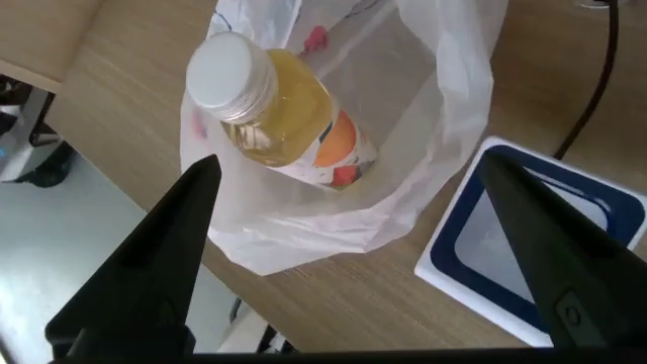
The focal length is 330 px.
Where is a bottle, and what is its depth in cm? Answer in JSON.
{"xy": [253, 85], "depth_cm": 14.7}
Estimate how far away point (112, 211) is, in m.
1.432
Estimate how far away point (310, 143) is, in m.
0.189
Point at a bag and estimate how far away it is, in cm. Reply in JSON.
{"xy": [396, 54], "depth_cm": 28.9}
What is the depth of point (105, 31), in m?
0.470
